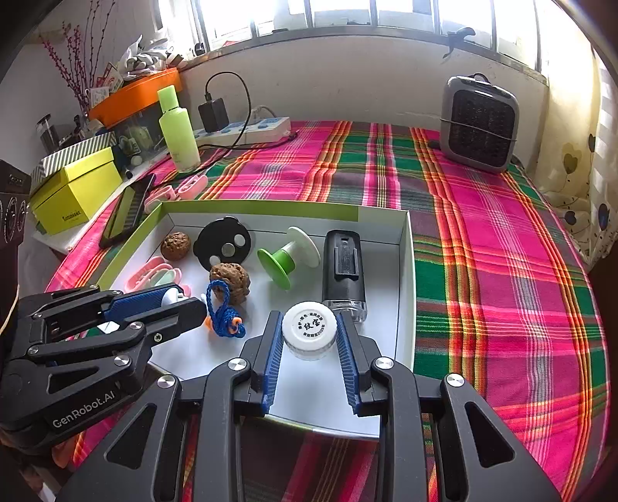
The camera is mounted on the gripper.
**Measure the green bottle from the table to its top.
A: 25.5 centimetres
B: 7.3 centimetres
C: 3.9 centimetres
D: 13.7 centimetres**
D

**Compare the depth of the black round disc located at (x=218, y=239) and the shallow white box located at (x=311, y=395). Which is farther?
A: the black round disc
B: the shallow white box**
A

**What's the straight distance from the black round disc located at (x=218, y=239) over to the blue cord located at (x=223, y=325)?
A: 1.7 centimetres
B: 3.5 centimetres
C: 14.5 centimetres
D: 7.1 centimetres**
D

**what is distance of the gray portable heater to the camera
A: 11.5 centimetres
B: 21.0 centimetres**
B

